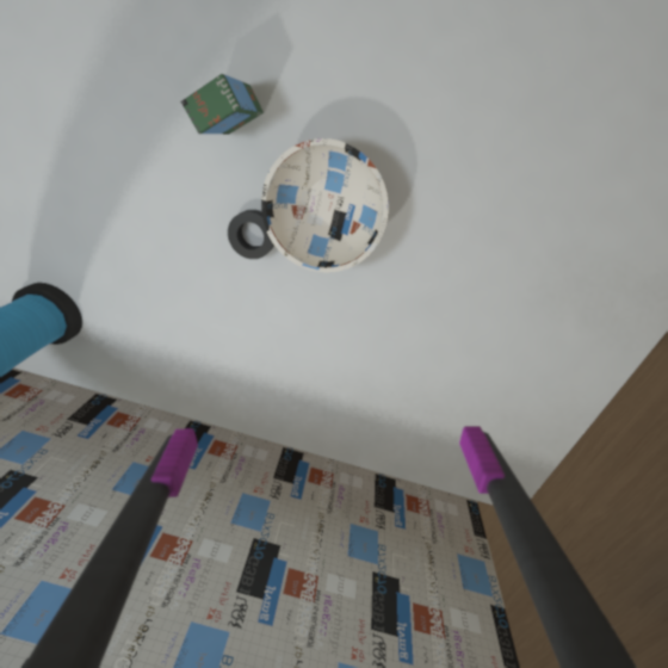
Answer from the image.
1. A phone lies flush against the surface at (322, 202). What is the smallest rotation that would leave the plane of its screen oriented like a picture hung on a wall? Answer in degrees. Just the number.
90
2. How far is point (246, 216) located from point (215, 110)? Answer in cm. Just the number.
11.6
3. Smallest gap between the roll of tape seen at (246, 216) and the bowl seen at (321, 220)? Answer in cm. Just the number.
1.8
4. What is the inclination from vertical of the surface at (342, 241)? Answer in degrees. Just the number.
41
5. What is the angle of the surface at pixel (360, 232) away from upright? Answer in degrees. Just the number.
38
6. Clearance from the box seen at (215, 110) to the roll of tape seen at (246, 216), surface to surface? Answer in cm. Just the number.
7.9
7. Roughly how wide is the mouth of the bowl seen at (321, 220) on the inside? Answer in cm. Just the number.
11.9
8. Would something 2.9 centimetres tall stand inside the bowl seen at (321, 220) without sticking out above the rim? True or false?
True
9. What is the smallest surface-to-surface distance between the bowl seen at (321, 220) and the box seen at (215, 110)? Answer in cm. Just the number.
4.7
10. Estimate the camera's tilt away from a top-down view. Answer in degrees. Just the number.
29
